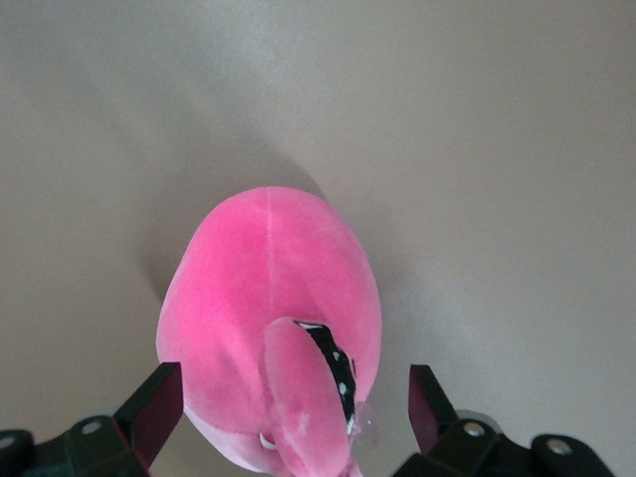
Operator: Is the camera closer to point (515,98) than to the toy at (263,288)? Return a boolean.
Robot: false
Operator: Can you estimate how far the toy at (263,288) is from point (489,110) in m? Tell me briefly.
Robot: I get 0.226 m.
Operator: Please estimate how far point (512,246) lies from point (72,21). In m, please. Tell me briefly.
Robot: Roughly 0.372 m.
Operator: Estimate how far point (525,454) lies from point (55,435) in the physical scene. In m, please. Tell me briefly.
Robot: That's roughly 0.402 m.
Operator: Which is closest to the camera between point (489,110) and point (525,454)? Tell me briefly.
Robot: The closer one is point (525,454).
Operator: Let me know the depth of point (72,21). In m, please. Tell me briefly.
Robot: 0.268 m or so.
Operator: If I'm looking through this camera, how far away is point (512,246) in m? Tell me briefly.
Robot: I'd estimate 0.317 m.
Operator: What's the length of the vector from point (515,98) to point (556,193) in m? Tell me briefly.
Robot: 0.084 m or so.
